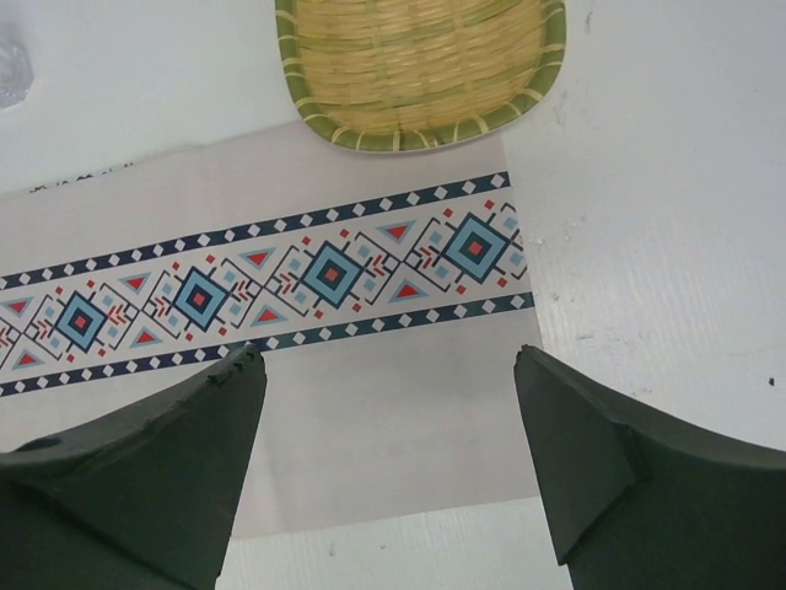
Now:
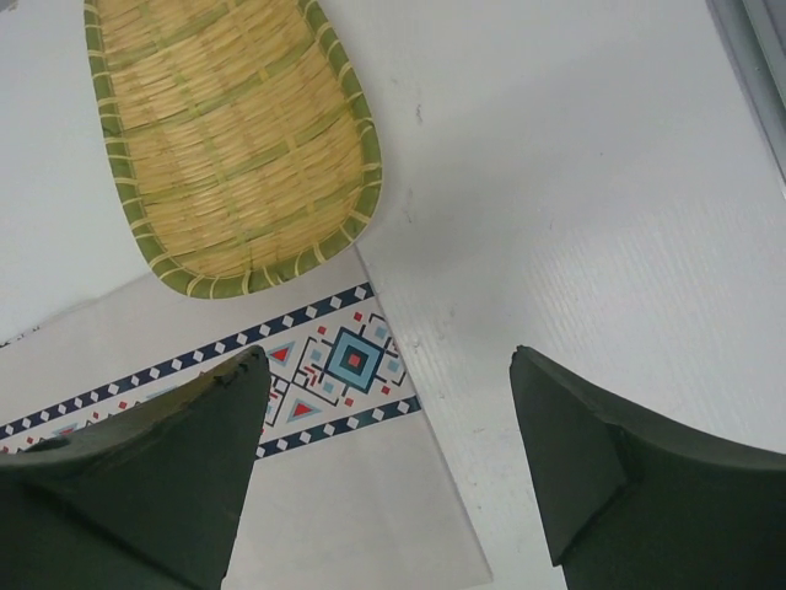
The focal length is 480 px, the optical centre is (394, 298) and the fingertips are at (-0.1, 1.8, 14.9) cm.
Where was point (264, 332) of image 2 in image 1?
[385, 206]
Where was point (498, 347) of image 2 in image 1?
[620, 258]
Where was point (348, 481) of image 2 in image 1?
[441, 371]
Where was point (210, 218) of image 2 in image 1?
[359, 78]
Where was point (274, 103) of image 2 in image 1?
out of view
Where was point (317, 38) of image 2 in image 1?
out of view
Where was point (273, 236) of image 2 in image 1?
[422, 107]
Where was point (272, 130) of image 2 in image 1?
[441, 6]
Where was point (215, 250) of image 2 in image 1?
[360, 108]
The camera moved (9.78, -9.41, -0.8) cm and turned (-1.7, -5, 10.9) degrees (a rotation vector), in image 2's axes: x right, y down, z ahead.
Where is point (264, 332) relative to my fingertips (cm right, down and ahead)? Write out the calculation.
Match in image 1: (385, 206)
Lens distortion: small
With the camera's turn undone = (385, 206) rotated by (1.7, 5, -10.9) degrees = (408, 191)
Shift in x = 408 - 264 = 144 px
Pixels from centre = 408 - 394 = 14 px
Depth = (focal length × move right - pixels from centre × move ahead) / shift = (480 × 9.78 - 14 × (-0.8)) / 144 = (4694.4 - (-11.2)) / 144 = 4705.6 / 144 = 32.7 cm
Right of the camera = (x - centre x) × depth / focal length = (264 - 394) × 32.7 / 480 = -8.9 cm
Down from the camera = (y - centre y) × depth / focal length = (332 - 298) × 32.7 / 480 = 2.3 cm
Offset = (right, down, depth) - fingertips = (-8.9, 2.3, 32.7) - (-0.1, 1.8, 14.9) = (-8.8, 0.5, 17.8) cm
Would closing now pinch that exact spot? no
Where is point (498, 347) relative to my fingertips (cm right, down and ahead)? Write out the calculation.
Match in image 1: (620, 258)
Lens distortion: small
With the camera's turn undone = (620, 258) rotated by (1.7, 5, -10.9) degrees = (661, 193)
Shift in x = 661 - 498 = 163 px
Pixels from centre = 661 - 394 = 267 px
Depth = (focal length × move right - pixels from centre × move ahead) / shift = (480 × 9.78 - 267 × (-0.8)) / 163 = (4694.4 - (-213.6)) / 163 = 4908 / 163 = 30.1 cm
Right of the camera = (x - centre x) × depth / focal length = (498 - 394) × 30.1 / 480 = 6.5 cm
Down from the camera = (y - centre y) × depth / focal length = (347 - 298) × 30.1 / 480 = 3.1 cm
Offset = (right, down, depth) - fingertips = (6.5, 3.1, 30.1) - (-0.1, 1.8, 14.9) = (6.6, 1.3, 15.2) cm
Would closing now pinch that exact spot? no
